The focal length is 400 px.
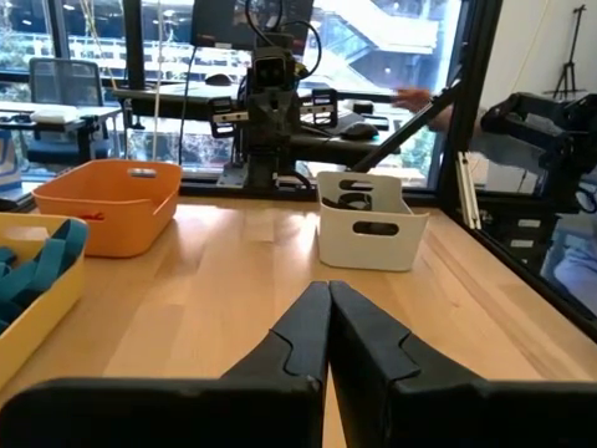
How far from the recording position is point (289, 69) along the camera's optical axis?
1.886 feet

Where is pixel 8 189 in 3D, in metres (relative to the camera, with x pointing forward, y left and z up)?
(3.223, 2.364, 0.278)

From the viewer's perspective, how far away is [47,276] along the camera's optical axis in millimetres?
336

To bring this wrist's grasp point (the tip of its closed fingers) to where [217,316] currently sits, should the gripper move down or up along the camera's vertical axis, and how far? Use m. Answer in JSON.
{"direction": "down", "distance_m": 0.073}

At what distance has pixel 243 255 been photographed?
53.3 centimetres

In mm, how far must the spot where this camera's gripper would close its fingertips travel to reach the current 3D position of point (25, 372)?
321

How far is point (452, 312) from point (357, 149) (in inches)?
24.73

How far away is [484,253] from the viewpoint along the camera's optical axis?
1.978 ft

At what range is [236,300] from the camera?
0.436 metres

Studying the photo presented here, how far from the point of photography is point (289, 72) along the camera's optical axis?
0.577m

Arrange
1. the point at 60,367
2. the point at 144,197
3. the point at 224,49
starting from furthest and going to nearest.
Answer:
1. the point at 224,49
2. the point at 144,197
3. the point at 60,367

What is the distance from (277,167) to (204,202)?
0.156m

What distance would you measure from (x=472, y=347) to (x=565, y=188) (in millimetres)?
556

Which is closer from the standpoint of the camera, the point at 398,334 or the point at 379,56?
the point at 398,334

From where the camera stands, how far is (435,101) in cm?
71.6

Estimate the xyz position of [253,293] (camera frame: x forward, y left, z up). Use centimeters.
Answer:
(45.2, 5.1, -7.7)

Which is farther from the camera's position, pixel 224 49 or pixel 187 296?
pixel 224 49

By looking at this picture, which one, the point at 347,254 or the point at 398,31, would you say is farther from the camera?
the point at 398,31

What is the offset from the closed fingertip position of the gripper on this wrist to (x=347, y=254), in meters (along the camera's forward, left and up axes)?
(0.405, -0.054, -0.019)

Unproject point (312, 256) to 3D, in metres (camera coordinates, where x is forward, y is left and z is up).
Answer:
(0.549, -0.019, -0.045)

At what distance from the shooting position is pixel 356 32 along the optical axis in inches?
127.45

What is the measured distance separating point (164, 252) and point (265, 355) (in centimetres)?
49.4

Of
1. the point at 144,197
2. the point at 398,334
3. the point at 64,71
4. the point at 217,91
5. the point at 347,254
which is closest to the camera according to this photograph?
the point at 398,334

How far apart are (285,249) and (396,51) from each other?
320.7 centimetres

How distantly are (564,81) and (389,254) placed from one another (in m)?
3.496

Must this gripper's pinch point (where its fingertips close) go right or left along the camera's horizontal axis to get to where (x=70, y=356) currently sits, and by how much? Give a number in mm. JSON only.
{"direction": "left", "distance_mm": 202}

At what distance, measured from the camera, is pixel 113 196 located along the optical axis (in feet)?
2.134
